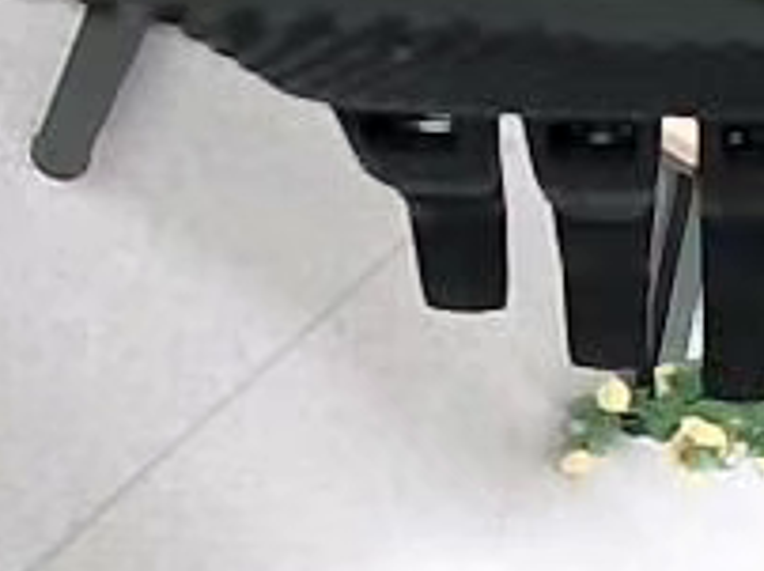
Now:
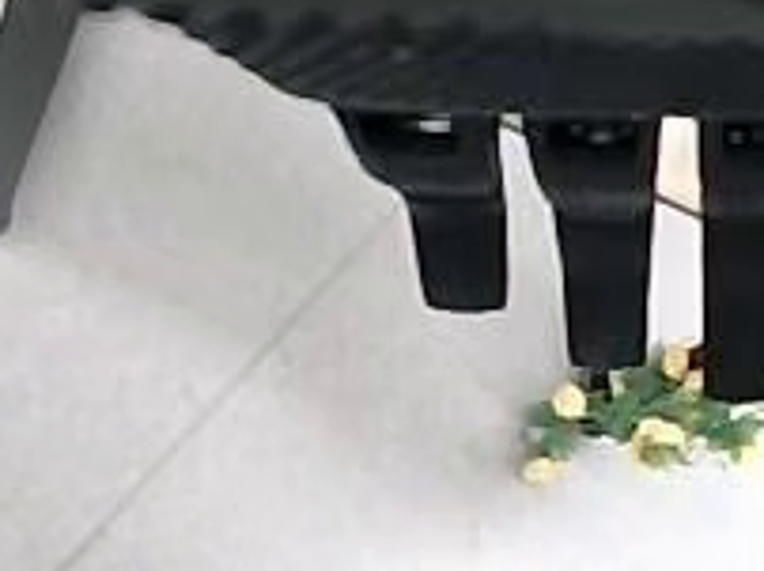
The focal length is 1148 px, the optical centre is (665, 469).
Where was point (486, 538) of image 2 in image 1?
[517, 523]
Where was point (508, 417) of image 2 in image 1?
[550, 408]
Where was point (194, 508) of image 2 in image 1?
[237, 462]
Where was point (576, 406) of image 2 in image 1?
[620, 401]
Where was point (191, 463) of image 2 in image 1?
[237, 417]
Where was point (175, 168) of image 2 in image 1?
[252, 130]
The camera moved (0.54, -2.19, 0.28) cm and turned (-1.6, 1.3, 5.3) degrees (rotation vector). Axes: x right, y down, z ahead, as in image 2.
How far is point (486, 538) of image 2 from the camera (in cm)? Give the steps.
Match in image 1: (517, 523)
Lens distortion: small
Without the rotation = (517, 523) rotated by (1.6, -1.3, -5.3) degrees = (495, 506)
Parallax in y = 506 - 538 = -32 px
Pixels from centre = 506 - 469 = 37 px
Depth = (focal length * move down - pixels from centre * move ahead) / parallax = (1148 * (-2.19) - 37 * 0.28) / (-32) = (-2514.12 - 10.36) / (-32) = -2524.48 / (-32) = 78.9 cm
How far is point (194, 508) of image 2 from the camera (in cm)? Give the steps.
Match in image 1: (237, 462)
Lens distortion: small
Without the rotation = (237, 462) rotated by (1.6, -1.3, -5.3) degrees = (207, 471)
Parallax in y = 471 - 508 = -37 px
Pixels from centre = 471 - 469 = 2 px
Depth = (focal length * move down - pixels from centre * move ahead) / parallax = (1148 * (-2.19) - 2 * 0.28) / (-37) = (-2514.12 - 0.56) / (-37) = -2514.68 / (-37) = 68.0 cm
